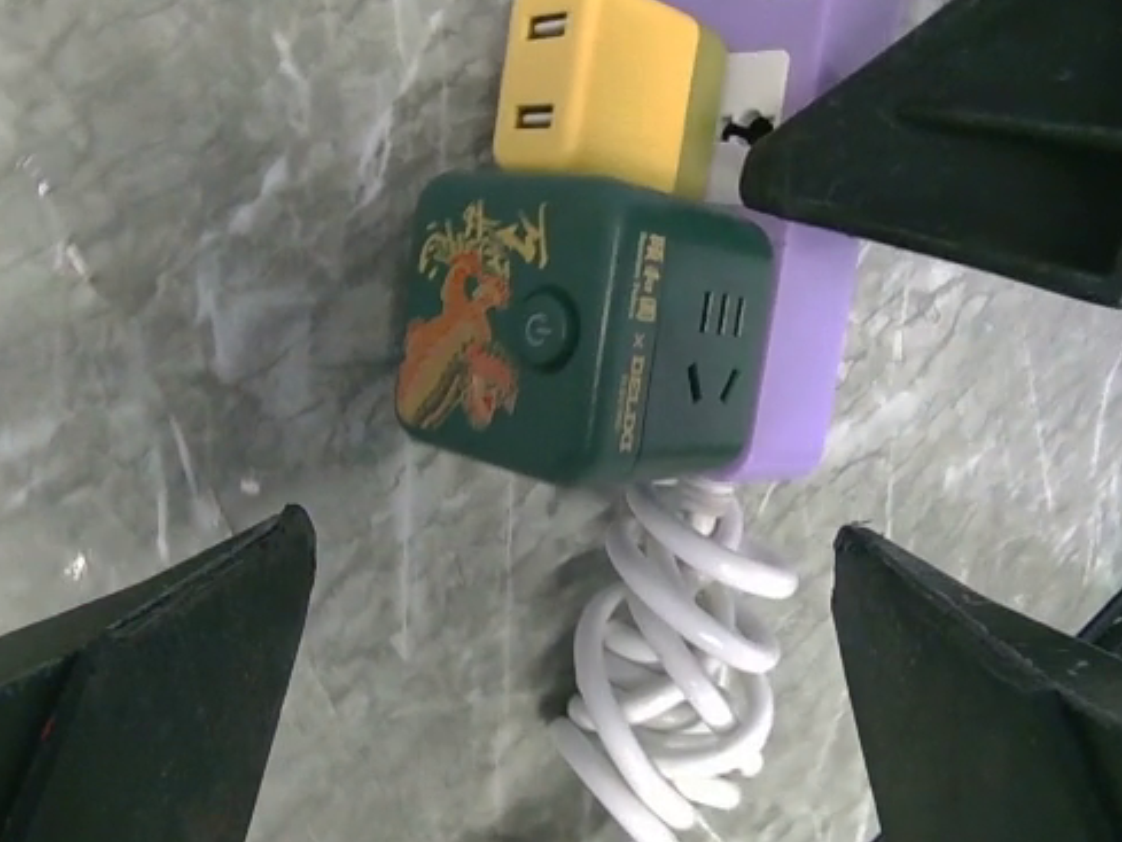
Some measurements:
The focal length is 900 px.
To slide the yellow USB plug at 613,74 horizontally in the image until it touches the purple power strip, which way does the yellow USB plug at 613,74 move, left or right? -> right
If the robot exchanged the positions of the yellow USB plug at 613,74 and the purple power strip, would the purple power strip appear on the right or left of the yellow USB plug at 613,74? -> left
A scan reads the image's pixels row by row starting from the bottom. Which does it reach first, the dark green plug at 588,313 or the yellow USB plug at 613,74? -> the dark green plug
